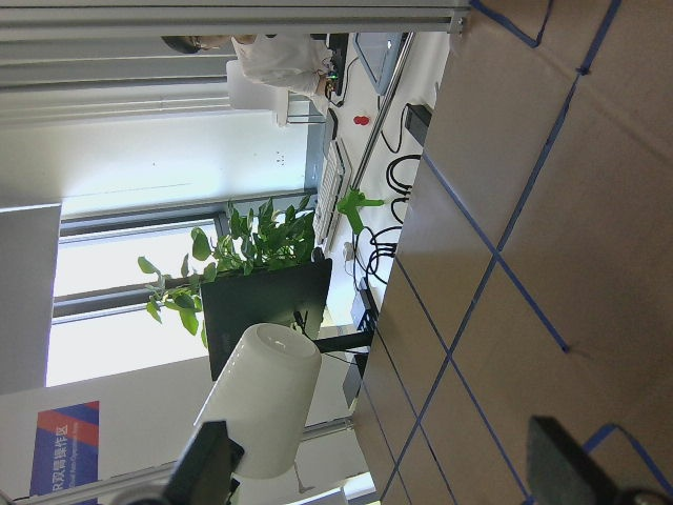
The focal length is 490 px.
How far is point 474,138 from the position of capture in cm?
65.8

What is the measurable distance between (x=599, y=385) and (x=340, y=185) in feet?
3.289

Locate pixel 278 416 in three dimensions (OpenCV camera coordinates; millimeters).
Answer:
(-43, 112, 328)

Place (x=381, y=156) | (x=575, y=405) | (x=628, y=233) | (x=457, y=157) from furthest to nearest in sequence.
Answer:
(x=381, y=156)
(x=457, y=157)
(x=575, y=405)
(x=628, y=233)

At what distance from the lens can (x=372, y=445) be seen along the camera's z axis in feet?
4.374

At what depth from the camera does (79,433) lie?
2523 mm

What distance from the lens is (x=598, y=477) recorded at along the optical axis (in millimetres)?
111

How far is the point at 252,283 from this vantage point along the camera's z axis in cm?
113.7

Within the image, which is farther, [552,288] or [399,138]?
[399,138]

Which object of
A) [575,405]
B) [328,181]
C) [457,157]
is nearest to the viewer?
[575,405]

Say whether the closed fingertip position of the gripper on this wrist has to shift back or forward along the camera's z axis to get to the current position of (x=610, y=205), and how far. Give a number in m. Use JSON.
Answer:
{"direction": "forward", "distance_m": 0.306}

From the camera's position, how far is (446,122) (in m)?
0.718

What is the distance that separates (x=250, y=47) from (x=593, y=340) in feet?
4.536

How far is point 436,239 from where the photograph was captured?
803 mm

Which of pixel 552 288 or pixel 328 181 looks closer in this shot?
pixel 552 288

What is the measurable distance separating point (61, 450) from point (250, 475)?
268.1 centimetres

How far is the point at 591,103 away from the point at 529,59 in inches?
4.05

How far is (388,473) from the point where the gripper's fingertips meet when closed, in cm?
120.5

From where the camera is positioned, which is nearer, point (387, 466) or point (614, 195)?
point (614, 195)

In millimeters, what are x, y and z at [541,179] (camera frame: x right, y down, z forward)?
(225, -79, 550)

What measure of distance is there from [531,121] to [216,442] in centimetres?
52.6

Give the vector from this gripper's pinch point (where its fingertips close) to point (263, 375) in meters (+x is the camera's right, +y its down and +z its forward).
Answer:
(-0.064, 0.025, 0.171)

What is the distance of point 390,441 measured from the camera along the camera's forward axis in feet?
3.887

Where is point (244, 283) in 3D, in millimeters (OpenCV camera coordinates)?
(-227, 79, 1126)

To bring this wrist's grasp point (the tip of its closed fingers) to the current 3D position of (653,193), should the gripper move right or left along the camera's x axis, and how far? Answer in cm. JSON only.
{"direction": "right", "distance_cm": 26.0}

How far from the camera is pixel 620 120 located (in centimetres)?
44.0

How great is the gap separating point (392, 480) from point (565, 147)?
0.997 metres
